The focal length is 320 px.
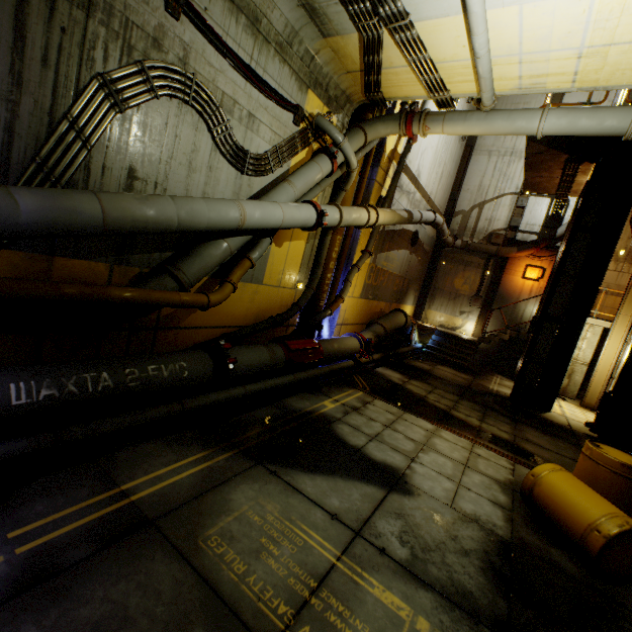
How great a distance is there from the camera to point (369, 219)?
8564 millimetres

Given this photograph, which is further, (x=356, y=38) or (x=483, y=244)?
(x=483, y=244)

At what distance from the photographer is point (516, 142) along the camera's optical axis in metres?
16.9

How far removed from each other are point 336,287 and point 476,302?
10526 mm

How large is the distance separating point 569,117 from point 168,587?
944 cm

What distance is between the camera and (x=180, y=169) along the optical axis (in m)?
5.35

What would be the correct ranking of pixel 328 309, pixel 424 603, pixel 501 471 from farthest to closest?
pixel 328 309
pixel 501 471
pixel 424 603

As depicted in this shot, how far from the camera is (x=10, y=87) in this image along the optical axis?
356 cm

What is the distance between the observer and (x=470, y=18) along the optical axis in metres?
4.87

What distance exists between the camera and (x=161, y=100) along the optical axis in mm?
4812

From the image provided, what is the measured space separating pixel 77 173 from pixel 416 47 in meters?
6.06

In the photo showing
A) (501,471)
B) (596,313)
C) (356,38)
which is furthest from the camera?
(596,313)

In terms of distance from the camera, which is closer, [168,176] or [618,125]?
[168,176]

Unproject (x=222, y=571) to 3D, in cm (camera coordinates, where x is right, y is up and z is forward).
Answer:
(-80, -219, 278)

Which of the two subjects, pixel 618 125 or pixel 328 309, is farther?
pixel 328 309

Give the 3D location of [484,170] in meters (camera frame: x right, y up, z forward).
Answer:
(9.26, 8.00, 17.67)

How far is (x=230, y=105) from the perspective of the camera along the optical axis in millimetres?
5741

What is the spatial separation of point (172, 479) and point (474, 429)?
22.0 feet

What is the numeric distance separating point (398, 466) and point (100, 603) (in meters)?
4.02

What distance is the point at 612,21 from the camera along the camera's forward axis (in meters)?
4.62

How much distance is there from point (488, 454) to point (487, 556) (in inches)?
121

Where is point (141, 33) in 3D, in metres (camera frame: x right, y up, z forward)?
(-2.36, 3.81, 4.37)

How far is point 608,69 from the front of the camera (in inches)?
214
